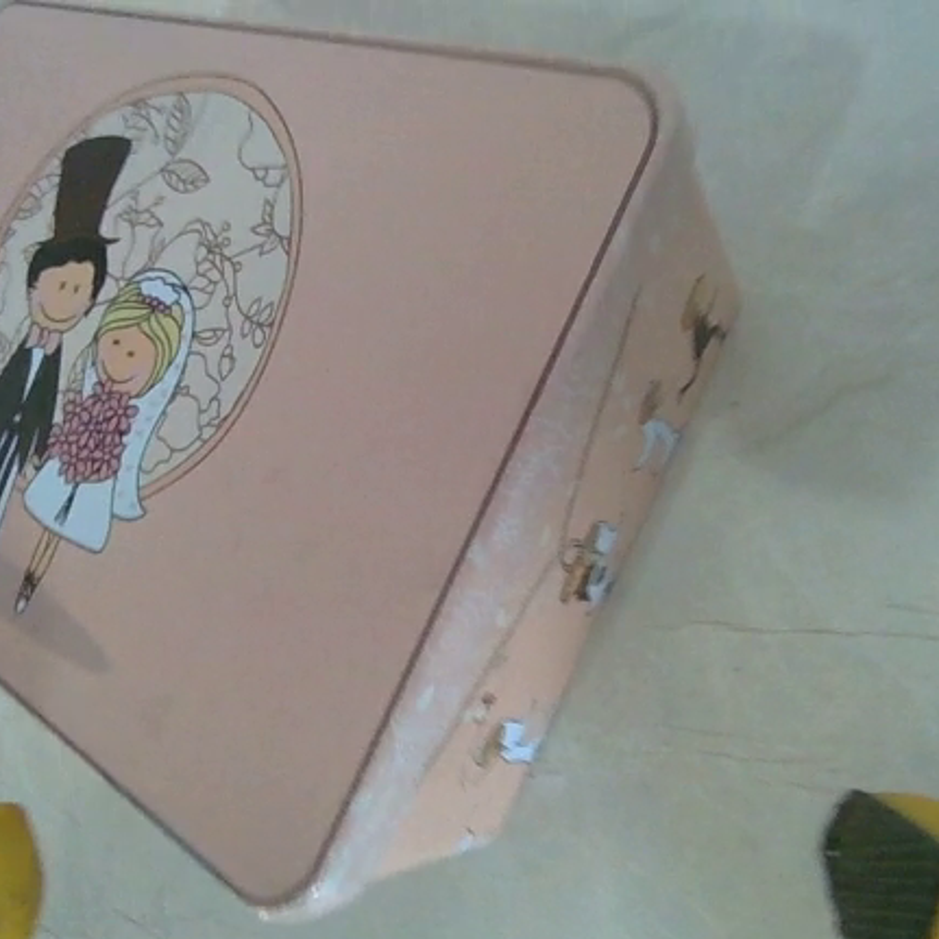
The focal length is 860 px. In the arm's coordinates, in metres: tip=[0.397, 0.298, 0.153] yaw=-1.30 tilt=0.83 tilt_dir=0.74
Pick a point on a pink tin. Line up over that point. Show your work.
Pink tin: pixel (262, 393)
Spot straight below the gripper: (685, 793)
Error right in the picture ≈ -0.066 m
Error up in the picture ≈ 0.087 m
Picture right, in the arm's axes = (cos(yaw), sin(yaw)) = (cos(-1.30), sin(-1.30)) = (0.267, -0.964)
Picture up, in the arm's axes = (-sin(yaw), cos(yaw)) = (0.964, 0.267)
Move = error right × picture right + error up × picture up = -0.066 × (0.267, -0.964) + 0.087 × (0.964, 0.267) = (0.066, 0.087) m
Target = tip + move = (0.397, 0.298) + (0.066, 0.087) = (0.463, 0.385) m
Length of the move = √(0.066² + 0.087²) = 0.109 m
Lined up to begin with (within 0.02 m)? 0.109 ≥ 0.02, so no
